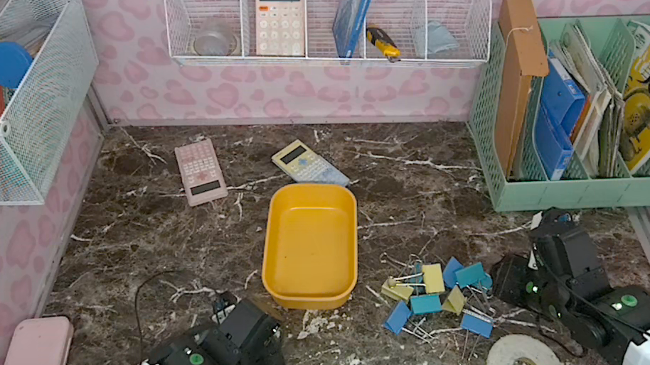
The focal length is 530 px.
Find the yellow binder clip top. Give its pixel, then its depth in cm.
(434, 276), 94.6 cm
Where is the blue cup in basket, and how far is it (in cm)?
(433, 38), 103.4 cm
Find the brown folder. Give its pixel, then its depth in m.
(521, 57), 0.855 m
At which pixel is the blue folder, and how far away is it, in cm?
(561, 103), 98.4 cm
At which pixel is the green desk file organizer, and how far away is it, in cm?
(567, 113), 97.5 cm
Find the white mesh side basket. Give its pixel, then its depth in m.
(55, 24), 0.837 m
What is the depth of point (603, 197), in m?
1.06
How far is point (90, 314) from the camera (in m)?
0.94
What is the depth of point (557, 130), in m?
0.99
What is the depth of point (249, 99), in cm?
123.0
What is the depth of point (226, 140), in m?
1.20
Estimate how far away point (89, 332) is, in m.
0.92
